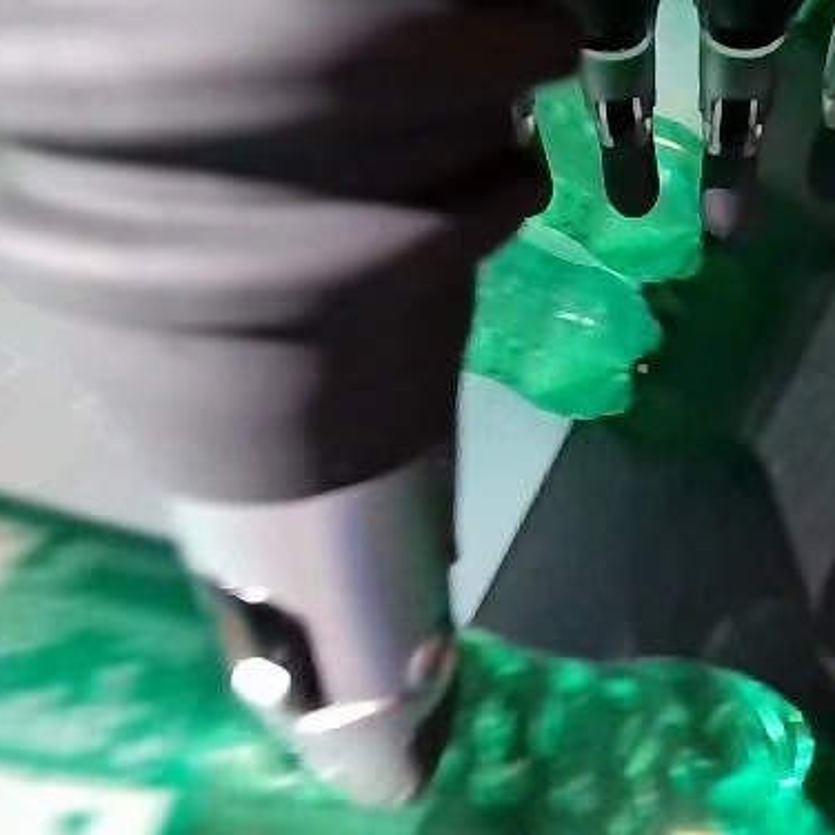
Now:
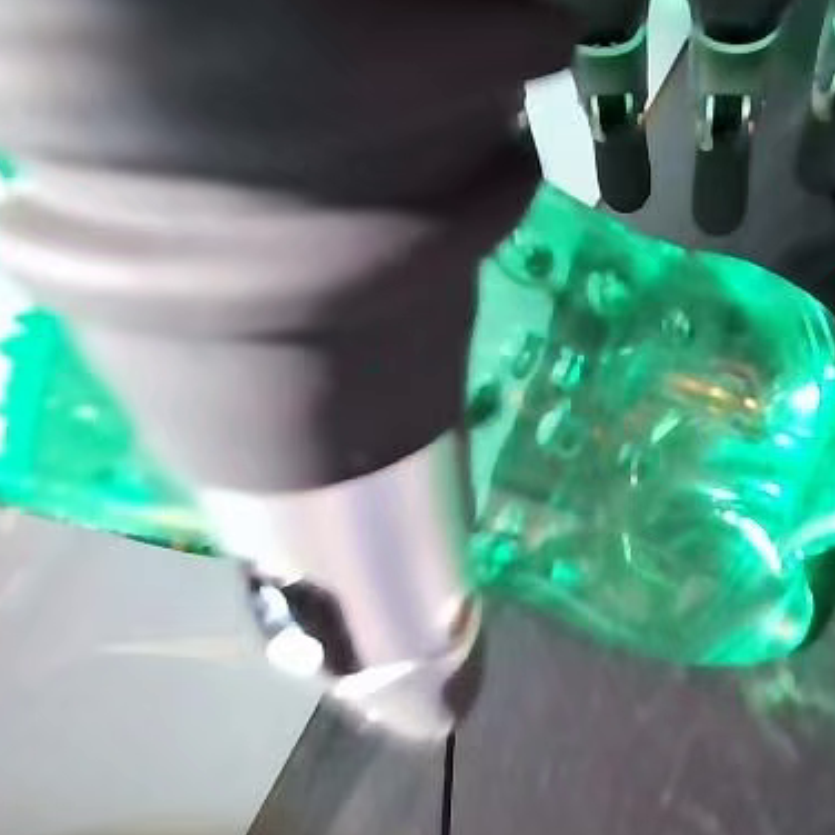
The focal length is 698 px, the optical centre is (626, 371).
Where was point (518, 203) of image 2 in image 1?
on the gripper
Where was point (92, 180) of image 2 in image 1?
on the gripper
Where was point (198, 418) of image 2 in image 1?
on the gripper
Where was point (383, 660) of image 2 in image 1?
on the gripper
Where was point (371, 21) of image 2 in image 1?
on the gripper
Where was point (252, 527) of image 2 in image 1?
on the gripper
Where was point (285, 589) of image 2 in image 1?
on the gripper
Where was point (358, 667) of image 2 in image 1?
on the gripper
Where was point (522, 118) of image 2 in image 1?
on the gripper
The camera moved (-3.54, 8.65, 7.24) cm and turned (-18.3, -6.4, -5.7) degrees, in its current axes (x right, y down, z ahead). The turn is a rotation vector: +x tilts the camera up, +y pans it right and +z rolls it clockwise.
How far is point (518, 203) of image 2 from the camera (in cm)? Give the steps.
Same point in image 1: it moves with the camera, so can't triangulate
Depth ≈ 5.9 cm
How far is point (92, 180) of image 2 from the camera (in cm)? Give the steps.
Same point in image 1: it moves with the camera, so can't triangulate
Depth ≈ 4.5 cm
